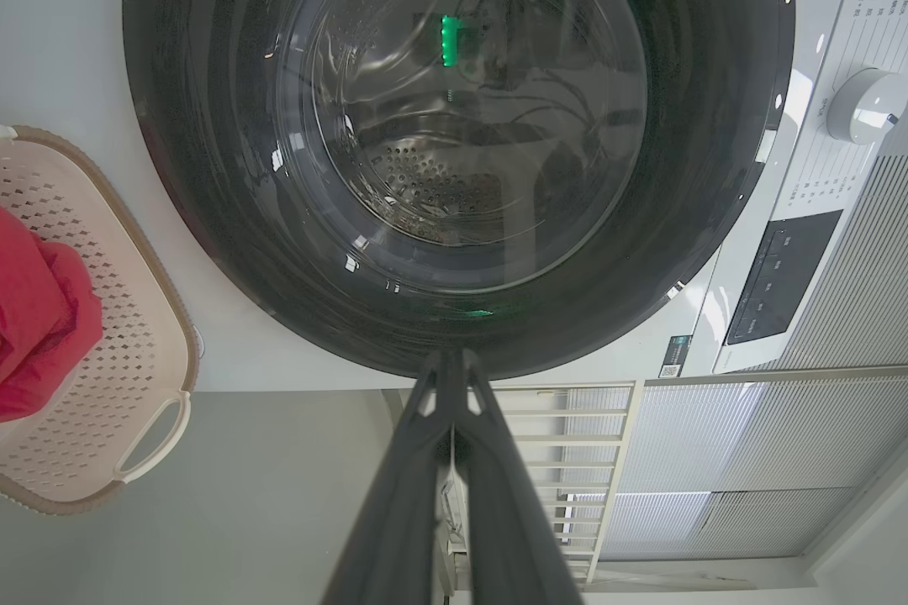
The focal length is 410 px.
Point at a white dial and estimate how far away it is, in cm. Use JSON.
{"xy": [867, 107], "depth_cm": 35.1}
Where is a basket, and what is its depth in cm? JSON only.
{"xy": [49, 459], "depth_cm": 38.2}
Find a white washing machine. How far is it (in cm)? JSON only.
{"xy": [538, 183], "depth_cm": 40.7}
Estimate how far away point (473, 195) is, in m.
0.424
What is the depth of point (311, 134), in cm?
38.6
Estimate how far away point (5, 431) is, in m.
0.384
